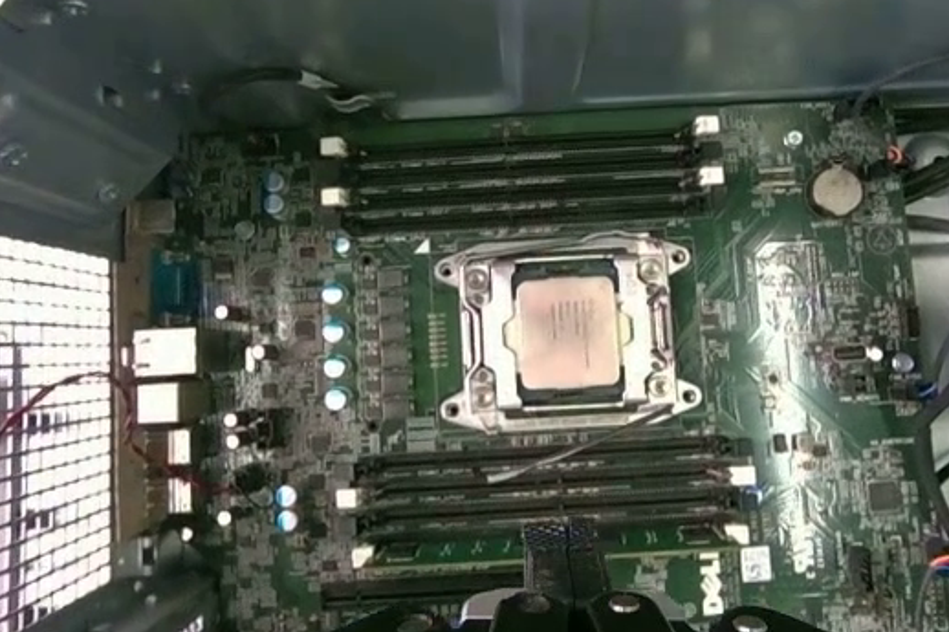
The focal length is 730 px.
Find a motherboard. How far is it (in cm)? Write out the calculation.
Location: (636, 321)
Opposite edges: (217, 400), (919, 380)
Size in pixels = √((919 - 217)² + (400 - 380)²) = 702 px
Actual size ≈ 28.0 cm
Distance = focal length · actual size / size in pixels = 730 · 28.0 / 702 = 29.1 cm
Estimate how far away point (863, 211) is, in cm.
29.8
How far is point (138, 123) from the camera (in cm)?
22.7
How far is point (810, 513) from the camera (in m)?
0.284
